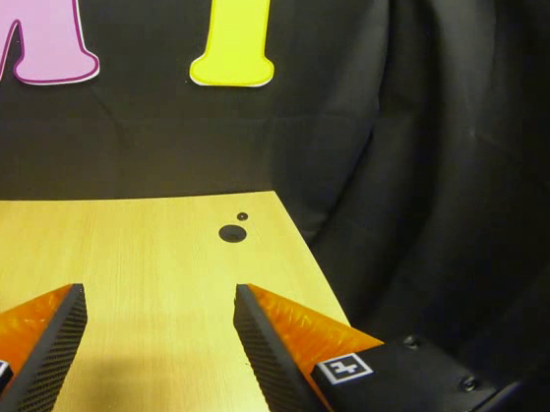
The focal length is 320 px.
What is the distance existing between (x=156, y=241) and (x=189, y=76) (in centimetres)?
36.0

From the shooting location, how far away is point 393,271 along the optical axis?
0.763 m

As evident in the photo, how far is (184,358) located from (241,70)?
55.4 cm

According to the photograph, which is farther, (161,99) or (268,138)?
(268,138)

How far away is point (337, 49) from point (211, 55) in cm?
28.3

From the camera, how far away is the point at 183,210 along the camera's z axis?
68.0 cm

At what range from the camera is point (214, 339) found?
43.5cm

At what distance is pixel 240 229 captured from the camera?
2.196 feet

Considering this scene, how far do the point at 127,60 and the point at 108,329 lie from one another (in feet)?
1.642

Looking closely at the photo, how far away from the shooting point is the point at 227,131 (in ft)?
2.061

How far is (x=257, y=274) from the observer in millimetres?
570

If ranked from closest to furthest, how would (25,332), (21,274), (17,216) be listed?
(25,332) → (21,274) → (17,216)

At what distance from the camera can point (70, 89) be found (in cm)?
42.8

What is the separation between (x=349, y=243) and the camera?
87.9 centimetres

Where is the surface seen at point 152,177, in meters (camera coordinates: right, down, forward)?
(-0.259, -0.068, 0.639)

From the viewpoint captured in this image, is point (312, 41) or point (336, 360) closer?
point (336, 360)

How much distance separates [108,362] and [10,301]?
8.11 inches

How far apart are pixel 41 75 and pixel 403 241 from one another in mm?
860

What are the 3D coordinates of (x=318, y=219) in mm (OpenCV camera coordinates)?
(133, 48, 959)

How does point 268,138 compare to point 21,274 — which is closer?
point 21,274

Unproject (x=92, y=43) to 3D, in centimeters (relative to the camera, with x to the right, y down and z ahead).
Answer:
(-27.6, -30.4, 39.1)

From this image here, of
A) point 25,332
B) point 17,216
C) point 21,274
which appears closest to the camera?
point 25,332

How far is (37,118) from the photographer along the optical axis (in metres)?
0.434
